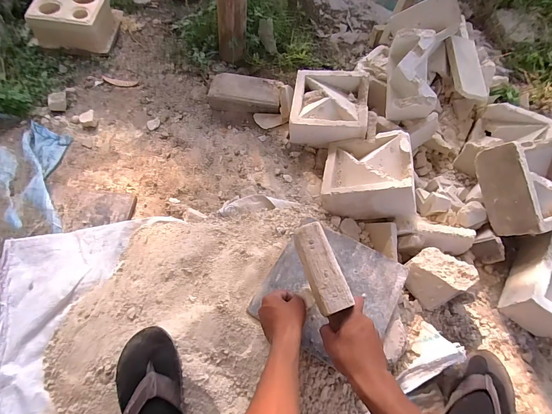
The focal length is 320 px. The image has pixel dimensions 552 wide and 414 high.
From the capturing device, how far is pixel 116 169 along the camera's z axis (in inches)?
33.17

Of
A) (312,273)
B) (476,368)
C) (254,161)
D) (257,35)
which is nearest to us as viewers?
(312,273)

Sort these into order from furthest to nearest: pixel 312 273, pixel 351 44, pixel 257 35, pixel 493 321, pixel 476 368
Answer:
1. pixel 351 44
2. pixel 257 35
3. pixel 493 321
4. pixel 476 368
5. pixel 312 273

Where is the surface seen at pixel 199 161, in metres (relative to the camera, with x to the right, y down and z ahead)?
(-0.208, -0.125, 0.865)

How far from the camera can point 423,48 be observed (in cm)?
78.3

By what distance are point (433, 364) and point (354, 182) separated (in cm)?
41.0

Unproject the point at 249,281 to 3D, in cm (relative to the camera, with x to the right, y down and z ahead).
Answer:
(-5.3, 14.9, 63.0)

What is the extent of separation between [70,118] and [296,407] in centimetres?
96.4

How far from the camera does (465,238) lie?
692 mm

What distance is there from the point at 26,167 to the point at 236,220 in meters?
0.570

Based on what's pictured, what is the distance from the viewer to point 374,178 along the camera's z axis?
729 mm

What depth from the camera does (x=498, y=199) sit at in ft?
2.346

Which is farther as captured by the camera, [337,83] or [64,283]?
[337,83]

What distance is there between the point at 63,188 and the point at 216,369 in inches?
23.03

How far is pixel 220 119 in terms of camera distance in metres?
0.946

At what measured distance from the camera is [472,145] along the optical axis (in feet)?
2.819

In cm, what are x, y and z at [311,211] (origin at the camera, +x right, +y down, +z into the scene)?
(8.5, 1.2, 76.8)

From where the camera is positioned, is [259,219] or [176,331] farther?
[259,219]

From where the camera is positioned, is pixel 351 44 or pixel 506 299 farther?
pixel 351 44

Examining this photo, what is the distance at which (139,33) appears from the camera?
1172 millimetres

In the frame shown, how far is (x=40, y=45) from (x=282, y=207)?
3.394ft

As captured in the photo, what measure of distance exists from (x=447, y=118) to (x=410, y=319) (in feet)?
2.025

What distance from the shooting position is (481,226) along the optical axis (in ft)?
2.474
